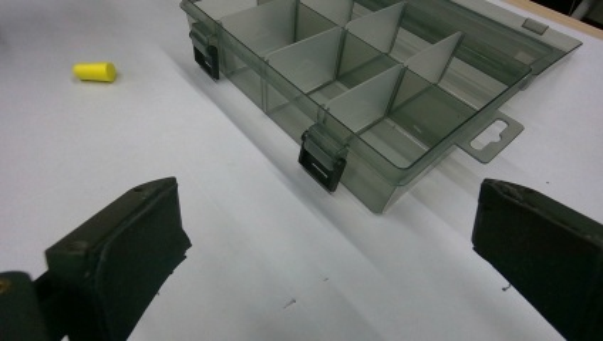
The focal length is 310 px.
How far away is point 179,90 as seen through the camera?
0.209 m

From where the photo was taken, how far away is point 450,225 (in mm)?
161

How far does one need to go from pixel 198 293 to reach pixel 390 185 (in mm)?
96

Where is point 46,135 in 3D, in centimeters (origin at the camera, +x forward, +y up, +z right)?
(17.7, 2.0, -14.7)

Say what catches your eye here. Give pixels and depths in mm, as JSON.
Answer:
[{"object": "yellow plug", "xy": [95, 73], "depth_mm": 201}]

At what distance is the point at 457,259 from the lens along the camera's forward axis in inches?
5.91

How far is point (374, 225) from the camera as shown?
15.8 centimetres

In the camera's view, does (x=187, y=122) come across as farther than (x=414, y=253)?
Yes

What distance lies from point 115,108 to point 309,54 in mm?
127

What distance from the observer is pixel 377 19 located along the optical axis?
21.5cm

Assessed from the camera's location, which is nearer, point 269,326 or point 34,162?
point 269,326

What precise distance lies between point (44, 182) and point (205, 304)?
10.9 cm

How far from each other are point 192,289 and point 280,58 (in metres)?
0.129

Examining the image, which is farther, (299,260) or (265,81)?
(265,81)

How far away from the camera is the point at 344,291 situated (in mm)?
137

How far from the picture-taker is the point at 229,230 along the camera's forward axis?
0.150m

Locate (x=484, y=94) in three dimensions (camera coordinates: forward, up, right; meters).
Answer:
(0.217, 0.053, 0.129)

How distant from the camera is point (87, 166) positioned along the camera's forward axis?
16.6 centimetres
